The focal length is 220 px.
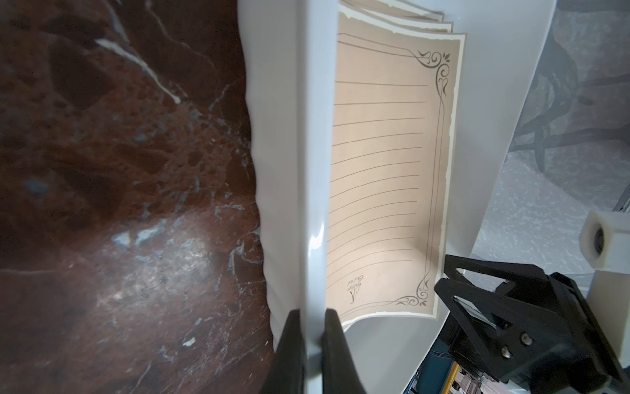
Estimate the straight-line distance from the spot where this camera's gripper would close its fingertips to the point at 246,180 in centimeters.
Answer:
7.4

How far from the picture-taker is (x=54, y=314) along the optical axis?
0.085 meters

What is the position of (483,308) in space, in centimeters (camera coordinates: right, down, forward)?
(13.9, 8.7, 18.0)

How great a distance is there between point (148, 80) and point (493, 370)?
0.288 metres

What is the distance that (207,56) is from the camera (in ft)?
0.303

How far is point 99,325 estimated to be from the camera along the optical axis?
0.096 meters

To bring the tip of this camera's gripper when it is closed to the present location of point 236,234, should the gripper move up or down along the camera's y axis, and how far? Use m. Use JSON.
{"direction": "up", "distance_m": 0.030}

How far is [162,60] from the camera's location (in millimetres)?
83

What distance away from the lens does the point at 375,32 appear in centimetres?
13.4

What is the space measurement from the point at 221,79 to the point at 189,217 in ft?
0.203

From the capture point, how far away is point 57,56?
67 millimetres

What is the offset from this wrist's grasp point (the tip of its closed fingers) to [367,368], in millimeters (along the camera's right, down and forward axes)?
(60, 130, 150)

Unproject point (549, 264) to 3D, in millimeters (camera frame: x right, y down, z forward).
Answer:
(603, 163, 562)

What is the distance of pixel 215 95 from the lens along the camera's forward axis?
0.324 feet

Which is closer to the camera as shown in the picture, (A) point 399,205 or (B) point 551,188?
(A) point 399,205

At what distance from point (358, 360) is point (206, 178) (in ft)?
0.824

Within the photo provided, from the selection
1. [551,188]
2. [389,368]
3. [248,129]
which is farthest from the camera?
[551,188]

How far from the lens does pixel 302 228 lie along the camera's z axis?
2.64 inches

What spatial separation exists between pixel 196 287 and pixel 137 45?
0.105 metres

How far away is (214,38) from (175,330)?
137 mm

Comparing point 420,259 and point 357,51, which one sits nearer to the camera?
point 357,51

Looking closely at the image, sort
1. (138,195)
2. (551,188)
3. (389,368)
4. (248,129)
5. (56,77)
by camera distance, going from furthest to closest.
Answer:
(551,188) > (389,368) > (248,129) > (138,195) > (56,77)

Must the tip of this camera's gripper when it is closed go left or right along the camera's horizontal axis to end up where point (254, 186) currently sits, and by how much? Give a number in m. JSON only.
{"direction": "left", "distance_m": 0.034}

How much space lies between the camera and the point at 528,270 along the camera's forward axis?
19.9 centimetres

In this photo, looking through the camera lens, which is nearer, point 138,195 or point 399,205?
point 138,195

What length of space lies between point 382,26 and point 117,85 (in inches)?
5.52

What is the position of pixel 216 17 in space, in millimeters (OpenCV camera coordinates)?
(-40, -69, 90)
